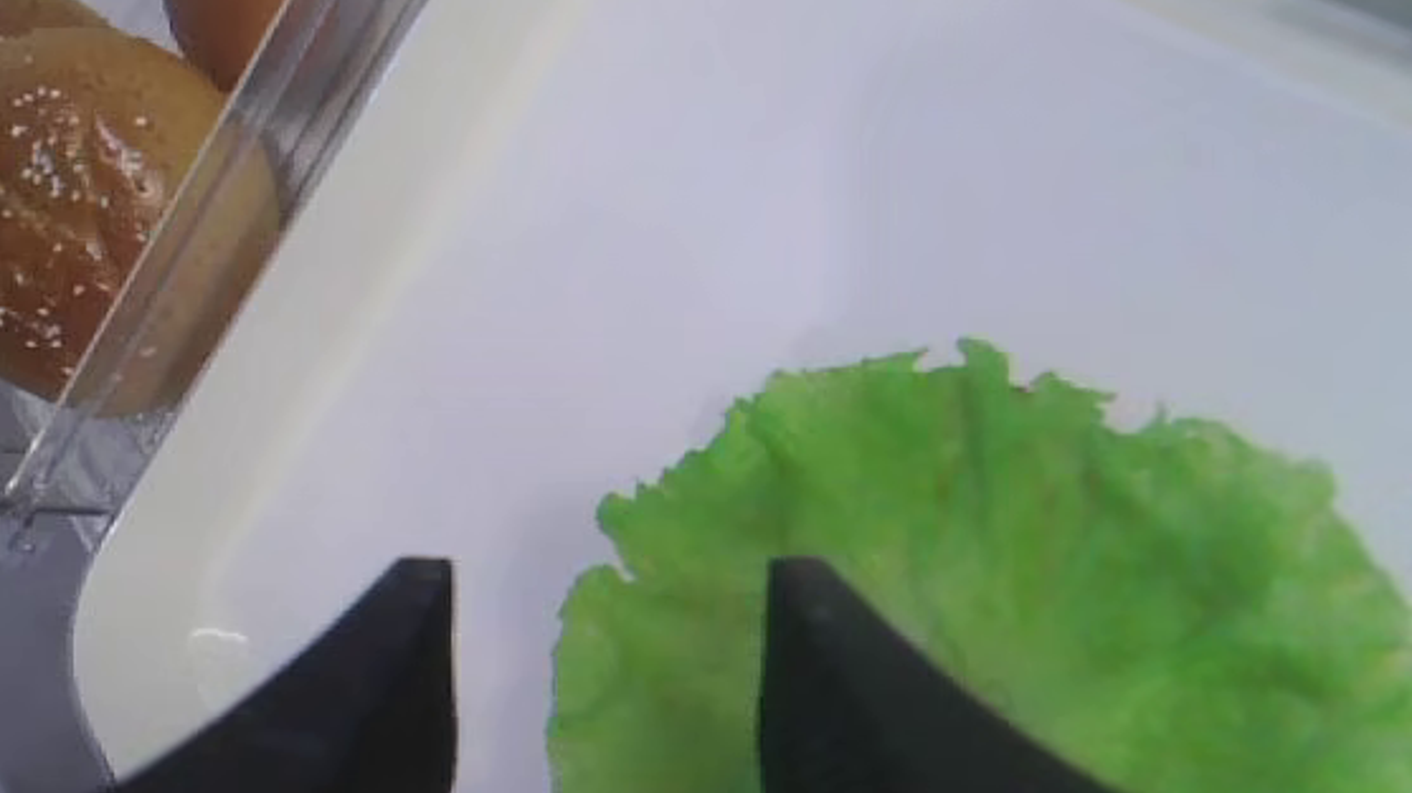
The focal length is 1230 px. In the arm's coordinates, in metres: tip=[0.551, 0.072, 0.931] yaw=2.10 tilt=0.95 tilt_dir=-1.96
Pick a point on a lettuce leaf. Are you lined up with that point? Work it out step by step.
Lettuce leaf: at (1157, 596)
Where the gripper would land if lowered vertically: (979, 709)
Error right in the image ≈ 0.033 m
Error up in the image ≈ 0.012 m
Image right, in the arm's axes = (cos(yaw), sin(yaw)) = (cos(2.10), sin(2.10)) = (-0.505, 0.863)
Image up, in the arm's axes = (-sin(yaw), cos(yaw)) = (-0.863, -0.505)
Move = error right × image right + error up × image up = 0.033 × (-0.505, 0.863) + 0.012 × (-0.863, -0.505) = (-0.027, 0.022) m
New position = tip + move = (0.551, 0.072) + (-0.027, 0.022) = (0.524, 0.094) m
Length of the move = √((-0.027)² + 0.022²) = 0.035 m
Lined up (within 0.02 m)? 0.035 ≥ 0.02, so no
